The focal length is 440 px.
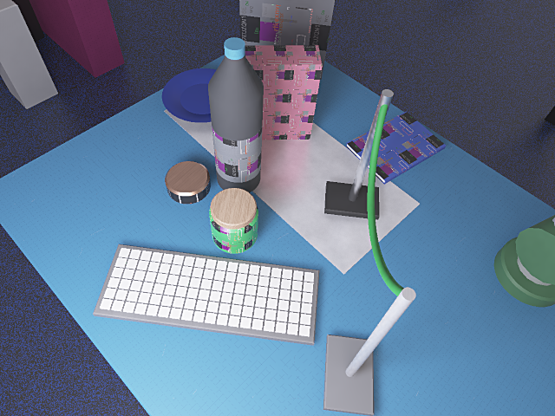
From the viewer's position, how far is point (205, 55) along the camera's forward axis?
2.232 m

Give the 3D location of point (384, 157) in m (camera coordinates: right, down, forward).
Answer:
(0.226, -0.107, 0.931)

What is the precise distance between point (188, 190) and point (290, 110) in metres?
0.259

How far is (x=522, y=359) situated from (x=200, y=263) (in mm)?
553

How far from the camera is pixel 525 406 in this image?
2.221ft

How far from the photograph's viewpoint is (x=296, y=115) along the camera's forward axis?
89.9 cm

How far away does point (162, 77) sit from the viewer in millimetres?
2124

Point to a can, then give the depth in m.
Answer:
(187, 182), 0.837 m

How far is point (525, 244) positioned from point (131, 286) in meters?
0.649

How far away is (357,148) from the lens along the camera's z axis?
94.1cm

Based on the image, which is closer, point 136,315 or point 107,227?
point 136,315

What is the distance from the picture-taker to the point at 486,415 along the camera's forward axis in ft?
2.186

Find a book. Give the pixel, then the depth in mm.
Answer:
(399, 146), 950 mm

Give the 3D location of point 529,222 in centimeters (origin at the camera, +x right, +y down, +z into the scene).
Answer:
(49.6, 2.8, 87.1)

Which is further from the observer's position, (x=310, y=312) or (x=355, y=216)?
(x=355, y=216)

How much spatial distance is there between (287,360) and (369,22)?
7.374ft

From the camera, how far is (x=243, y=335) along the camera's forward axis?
711 millimetres

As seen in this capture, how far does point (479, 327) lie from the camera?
0.744m

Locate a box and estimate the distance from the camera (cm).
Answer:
[287,88], 83.9 cm

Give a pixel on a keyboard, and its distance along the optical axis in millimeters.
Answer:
(211, 294), 733 millimeters

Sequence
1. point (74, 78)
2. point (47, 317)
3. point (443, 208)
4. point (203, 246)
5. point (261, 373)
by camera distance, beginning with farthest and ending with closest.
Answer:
point (74, 78), point (47, 317), point (443, 208), point (203, 246), point (261, 373)
